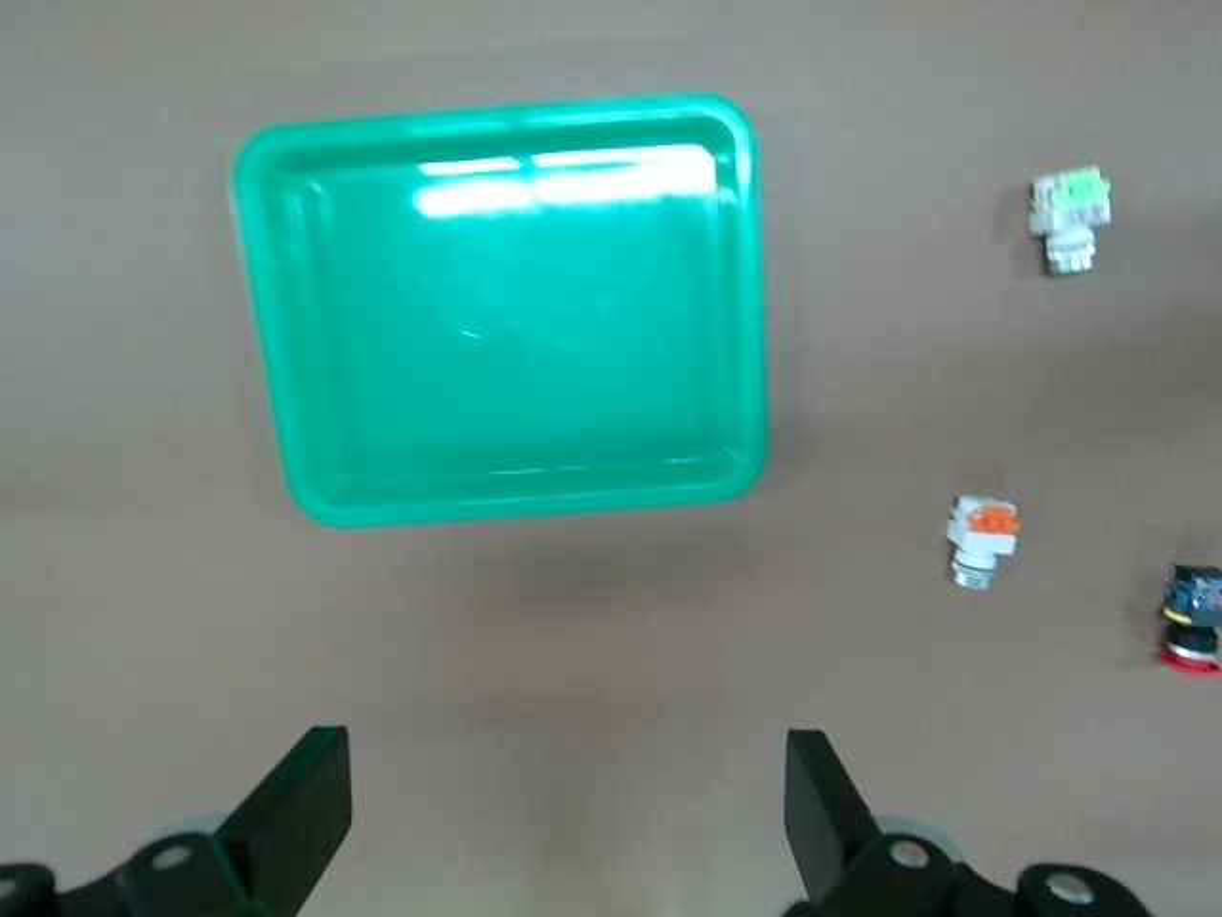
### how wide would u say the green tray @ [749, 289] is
About 33.3 cm

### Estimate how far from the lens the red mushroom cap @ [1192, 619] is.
About 54.4 cm

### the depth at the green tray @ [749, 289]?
About 48.3 cm

